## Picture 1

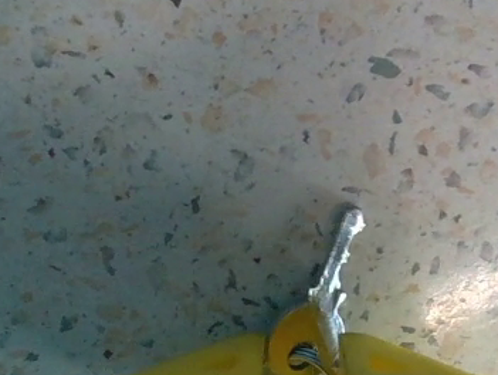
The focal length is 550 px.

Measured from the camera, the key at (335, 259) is 3.6in away.
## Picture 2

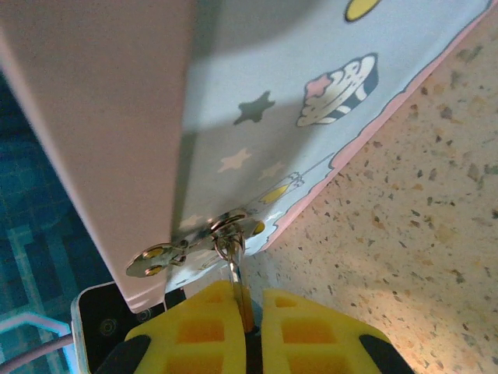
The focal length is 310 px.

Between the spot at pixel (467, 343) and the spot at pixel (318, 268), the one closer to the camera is the spot at pixel (467, 343).
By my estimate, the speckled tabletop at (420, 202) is 3.1in from the camera.
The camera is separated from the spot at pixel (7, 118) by 22.7in.
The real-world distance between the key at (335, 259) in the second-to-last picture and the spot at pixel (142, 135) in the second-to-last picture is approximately 1.5in.
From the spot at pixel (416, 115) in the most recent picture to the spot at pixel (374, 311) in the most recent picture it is 2.8in.
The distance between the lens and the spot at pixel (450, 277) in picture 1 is 3.6in.
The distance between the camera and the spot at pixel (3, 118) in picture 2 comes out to 22.7in.
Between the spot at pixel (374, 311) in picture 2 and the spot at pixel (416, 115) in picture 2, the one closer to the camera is the spot at pixel (416, 115) in picture 2.
